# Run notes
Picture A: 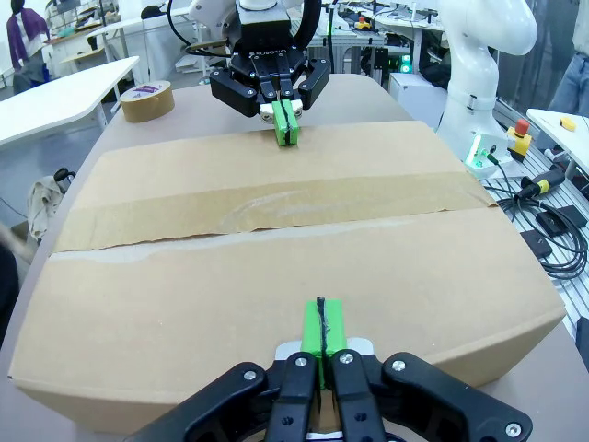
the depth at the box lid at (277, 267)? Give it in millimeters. Looks like 183 millimetres.
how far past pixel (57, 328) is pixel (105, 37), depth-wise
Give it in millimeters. by 2509 millimetres
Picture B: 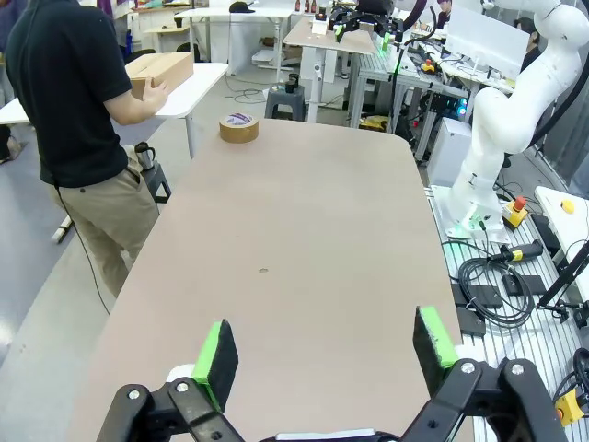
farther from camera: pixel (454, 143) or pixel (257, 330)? I think pixel (454, 143).
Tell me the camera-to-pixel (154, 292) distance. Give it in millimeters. I'd say 534 millimetres.
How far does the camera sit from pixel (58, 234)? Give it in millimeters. It's roughly 1726 millimetres from the lens.
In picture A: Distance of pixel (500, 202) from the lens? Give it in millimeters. That's 607 millimetres.
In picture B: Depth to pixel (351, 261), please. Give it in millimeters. The camera is 618 millimetres from pixel (351, 261).
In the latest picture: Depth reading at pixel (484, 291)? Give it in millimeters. 746 millimetres from the camera.
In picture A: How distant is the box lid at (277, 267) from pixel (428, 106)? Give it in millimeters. It comes to 2054 millimetres.
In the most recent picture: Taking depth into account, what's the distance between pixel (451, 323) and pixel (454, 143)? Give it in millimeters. It comes to 1856 millimetres.
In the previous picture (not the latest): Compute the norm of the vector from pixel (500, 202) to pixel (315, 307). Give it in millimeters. Roughly 641 millimetres.
